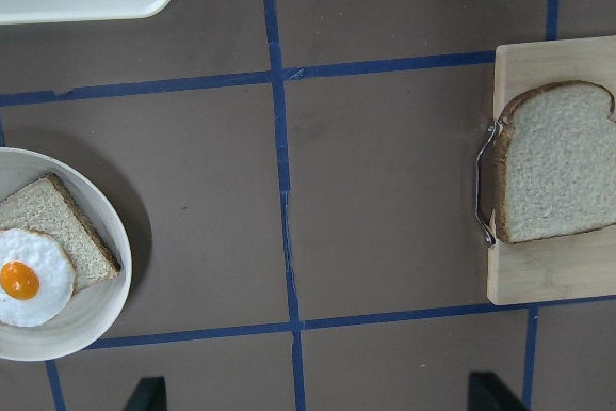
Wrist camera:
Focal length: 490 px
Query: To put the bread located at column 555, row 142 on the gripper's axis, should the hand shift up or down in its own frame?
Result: It's up in the gripper's frame.
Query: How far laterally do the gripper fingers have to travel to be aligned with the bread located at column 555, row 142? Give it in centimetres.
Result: I'd say 22.5 centimetres right.
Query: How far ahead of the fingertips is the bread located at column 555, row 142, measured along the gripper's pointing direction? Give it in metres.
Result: Around 0.269 metres forward.
